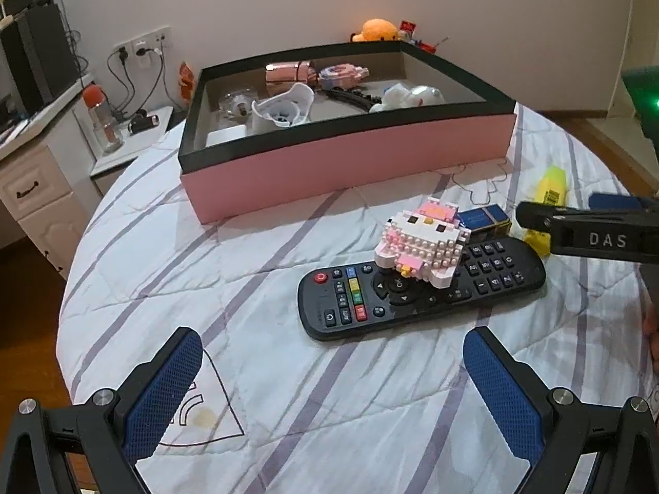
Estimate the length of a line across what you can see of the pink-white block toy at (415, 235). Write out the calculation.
Real span ≈ 4.3 cm
Opposite edges: (386, 224), (462, 254)
Apparent span = √((462 − 386)² + (254 − 224)²) = 82 px
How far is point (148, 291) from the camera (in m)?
0.18
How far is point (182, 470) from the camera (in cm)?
10.9
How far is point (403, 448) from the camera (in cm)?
11.6
